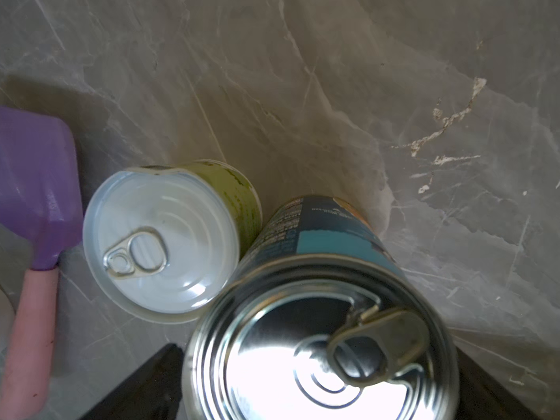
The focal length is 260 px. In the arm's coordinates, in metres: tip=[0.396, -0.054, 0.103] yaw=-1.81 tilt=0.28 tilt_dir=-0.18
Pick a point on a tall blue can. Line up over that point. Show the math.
Tall blue can: pixel (318, 349)
Spot straight below the gripper: (306, 359)
Gap right in the image ≈ 0.004 m
Gap up in the image ≈ 0.011 m
Image right, in the arm's axes = (cos(yaw), sin(yaw)) = (cos(-1.81), sin(-1.81)) = (-0.237, -0.972)
Image up, in the arm's axes = (-sin(yaw), cos(yaw)) = (0.972, -0.237)
Move = gap right × image right + gap up × image up = 0.004 × (-0.237, -0.972) + 0.011 × (0.972, -0.237) = (0.010, -0.006) m
Goal = tip + move = (0.396, -0.054) + (0.010, -0.006) = (0.406, -0.060) m
Distance to move = √(0.010² + (-0.006)²) = 0.012 m
Already lined up (within 0.02 m)? 0.012 < 0.02, so yes
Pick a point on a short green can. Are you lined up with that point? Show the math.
Short green can: pixel (160, 243)
Spot straight below the gripper: (306, 359)
Gap right in the image ≈ -0.072 m
Gap up in the image ≈ 0.029 m
Image right, in the arm's axes = (cos(yaw), sin(yaw)) = (cos(-1.81), sin(-1.81)) = (-0.237, -0.972)
Image up, in the arm's axes = (-sin(yaw), cos(yaw)) = (0.972, -0.237)
Move = gap right × image right + gap up × image up = -0.072 × (-0.237, -0.972) + 0.029 × (0.972, -0.237) = (0.045, 0.063) m
Goal = tip + move = (0.396, -0.054) + (0.045, 0.063) = (0.441, 0.009) m
Distance to move = √(0.045² + 0.063²) = 0.077 m
Lined up (within 0.02 m)? 0.077 ≥ 0.02, so no
